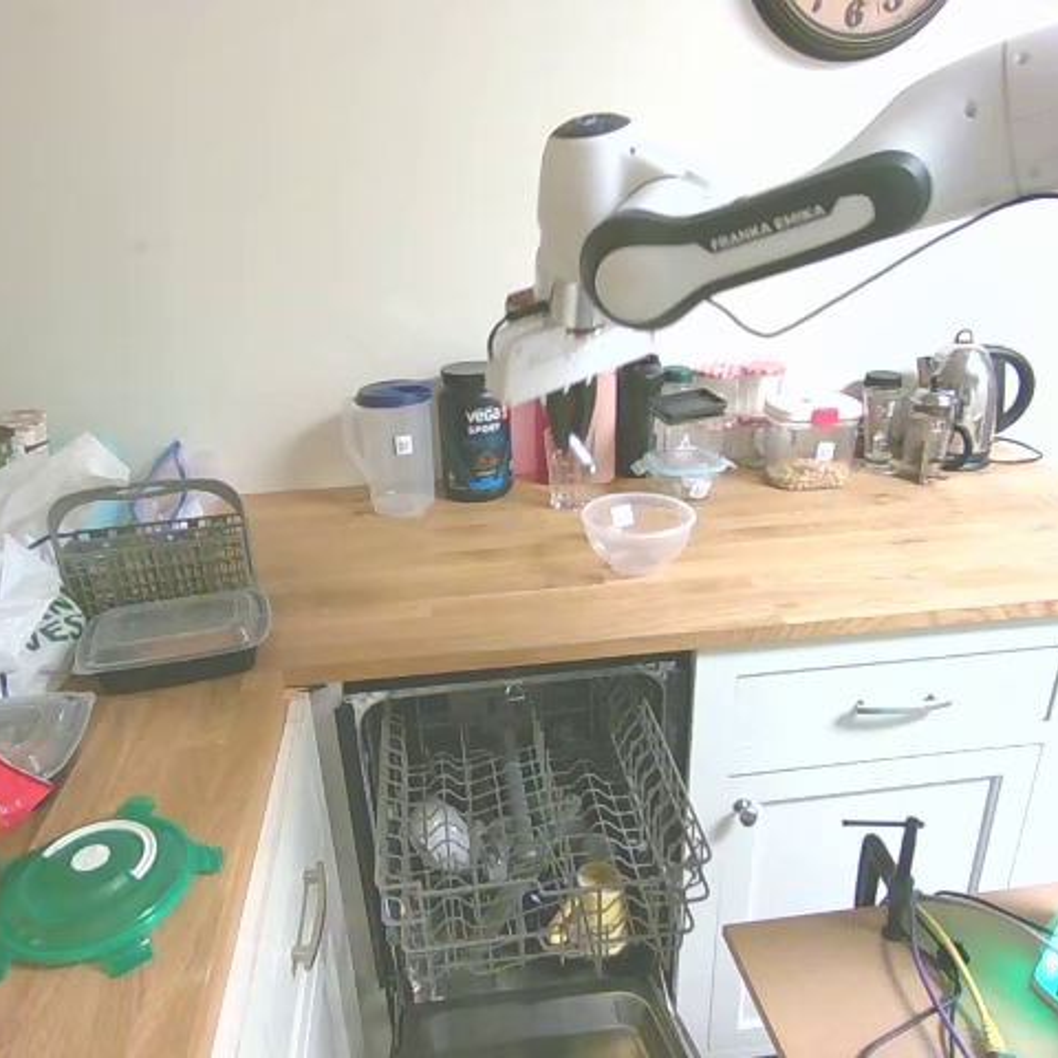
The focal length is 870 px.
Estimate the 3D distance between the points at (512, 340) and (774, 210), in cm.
28.7
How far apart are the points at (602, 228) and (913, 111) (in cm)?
23.1
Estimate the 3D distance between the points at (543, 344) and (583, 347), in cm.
5.5
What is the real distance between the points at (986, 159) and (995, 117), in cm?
4.0
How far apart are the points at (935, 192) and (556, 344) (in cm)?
36.6
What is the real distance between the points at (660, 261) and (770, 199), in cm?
9.1
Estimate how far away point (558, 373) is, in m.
0.909
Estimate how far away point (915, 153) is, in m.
0.606
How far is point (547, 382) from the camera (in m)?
0.908
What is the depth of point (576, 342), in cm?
90.0
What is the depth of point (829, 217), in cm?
63.0
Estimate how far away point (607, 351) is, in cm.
92.9
